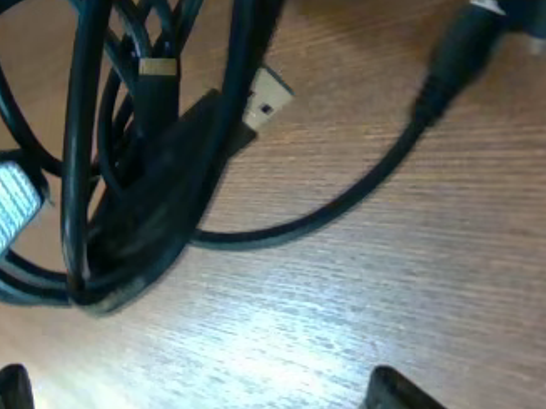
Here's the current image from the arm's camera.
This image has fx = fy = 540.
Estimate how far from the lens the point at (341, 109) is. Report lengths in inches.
8.5 in.
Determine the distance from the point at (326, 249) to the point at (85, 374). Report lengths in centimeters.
27.3 cm.
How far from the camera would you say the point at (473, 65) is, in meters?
0.179 m.
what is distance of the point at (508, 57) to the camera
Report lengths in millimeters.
172 mm.
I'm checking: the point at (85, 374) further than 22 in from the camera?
No.
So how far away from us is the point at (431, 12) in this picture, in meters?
0.187 m.
